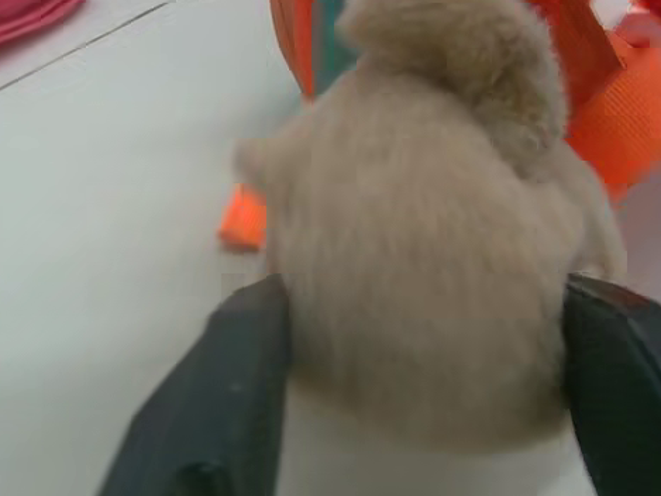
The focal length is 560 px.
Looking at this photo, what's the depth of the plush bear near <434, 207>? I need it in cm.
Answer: 8.2 cm
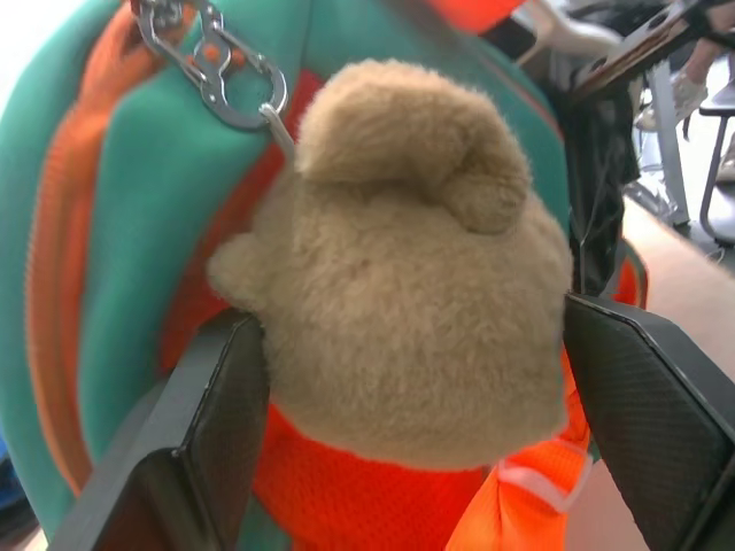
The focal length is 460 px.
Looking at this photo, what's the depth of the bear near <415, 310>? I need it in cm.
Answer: 7.8 cm
